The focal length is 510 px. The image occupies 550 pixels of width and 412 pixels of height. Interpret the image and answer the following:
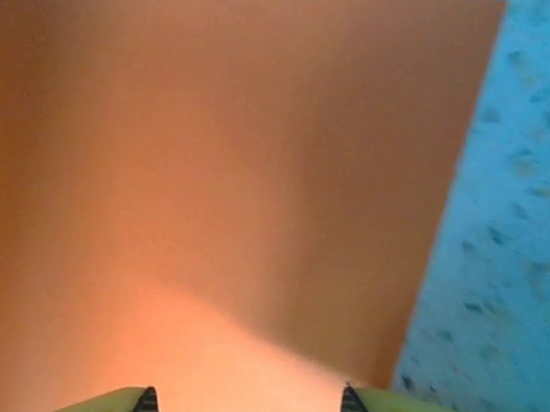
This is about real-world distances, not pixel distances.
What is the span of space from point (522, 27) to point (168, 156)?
7.0 cm

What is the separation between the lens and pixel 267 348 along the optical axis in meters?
0.10

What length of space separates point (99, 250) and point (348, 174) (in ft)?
0.22

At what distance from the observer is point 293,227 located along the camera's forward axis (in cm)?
9.6

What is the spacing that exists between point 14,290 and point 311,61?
0.321 ft

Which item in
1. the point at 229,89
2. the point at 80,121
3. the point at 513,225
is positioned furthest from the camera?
the point at 80,121

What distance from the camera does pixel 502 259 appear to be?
79 mm

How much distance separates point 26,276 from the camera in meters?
0.13

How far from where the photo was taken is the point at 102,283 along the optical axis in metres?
0.12

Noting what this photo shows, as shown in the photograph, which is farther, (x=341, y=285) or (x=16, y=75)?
(x=16, y=75)

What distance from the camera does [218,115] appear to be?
0.333 ft

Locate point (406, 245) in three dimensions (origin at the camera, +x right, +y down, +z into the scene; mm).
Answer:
(22, 7, 87)

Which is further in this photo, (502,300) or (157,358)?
(157,358)

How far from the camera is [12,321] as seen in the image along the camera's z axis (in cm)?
13.1

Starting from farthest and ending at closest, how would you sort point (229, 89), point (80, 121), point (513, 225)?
point (80, 121), point (229, 89), point (513, 225)

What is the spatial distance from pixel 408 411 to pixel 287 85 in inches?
2.31

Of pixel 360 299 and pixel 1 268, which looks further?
pixel 1 268

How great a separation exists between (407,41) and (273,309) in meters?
0.06

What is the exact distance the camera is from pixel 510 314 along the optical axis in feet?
0.26

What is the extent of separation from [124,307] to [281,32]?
0.07 m

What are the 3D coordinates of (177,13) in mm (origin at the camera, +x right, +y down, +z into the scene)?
(-20, -40, 104)

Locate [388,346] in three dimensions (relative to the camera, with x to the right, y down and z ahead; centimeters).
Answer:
(2.0, 2.5, 9.1)

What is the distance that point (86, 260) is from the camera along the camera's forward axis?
12.6 centimetres
